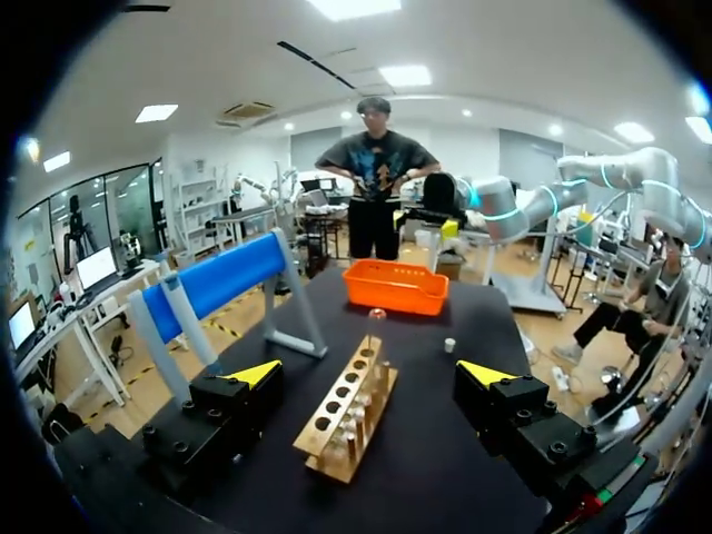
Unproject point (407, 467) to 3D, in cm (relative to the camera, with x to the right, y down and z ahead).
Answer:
(5.8, 27.2, 25.6)

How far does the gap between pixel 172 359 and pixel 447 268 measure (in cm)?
247.3

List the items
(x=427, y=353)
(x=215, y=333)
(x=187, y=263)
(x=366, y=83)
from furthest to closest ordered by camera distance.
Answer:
(x=187, y=263), (x=366, y=83), (x=215, y=333), (x=427, y=353)

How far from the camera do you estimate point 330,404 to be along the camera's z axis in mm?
288

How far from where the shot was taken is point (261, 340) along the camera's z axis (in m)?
0.525

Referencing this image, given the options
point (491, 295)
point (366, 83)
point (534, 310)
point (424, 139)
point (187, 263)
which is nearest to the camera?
point (491, 295)

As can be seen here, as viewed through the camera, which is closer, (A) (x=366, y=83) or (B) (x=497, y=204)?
(B) (x=497, y=204)

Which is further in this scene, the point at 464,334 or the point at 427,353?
the point at 464,334

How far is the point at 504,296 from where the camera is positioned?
720 millimetres

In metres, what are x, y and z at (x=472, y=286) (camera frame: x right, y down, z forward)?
(0.377, 0.029, 0.794)

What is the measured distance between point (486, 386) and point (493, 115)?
4.923m

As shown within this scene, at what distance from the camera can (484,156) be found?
4.263 metres

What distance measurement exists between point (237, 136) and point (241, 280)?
559.7 centimetres

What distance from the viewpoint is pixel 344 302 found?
70.2 cm

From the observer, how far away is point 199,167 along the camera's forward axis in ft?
10.928

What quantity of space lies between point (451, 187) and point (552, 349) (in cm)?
183.5

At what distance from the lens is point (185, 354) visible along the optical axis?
4.586 ft

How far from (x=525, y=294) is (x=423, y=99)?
3.315 m

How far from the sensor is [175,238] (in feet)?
11.366

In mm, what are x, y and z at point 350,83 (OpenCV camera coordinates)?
(-239, -2816, 2559)

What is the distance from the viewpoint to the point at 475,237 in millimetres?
1662

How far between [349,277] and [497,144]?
17.648 ft

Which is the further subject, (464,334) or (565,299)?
(565,299)
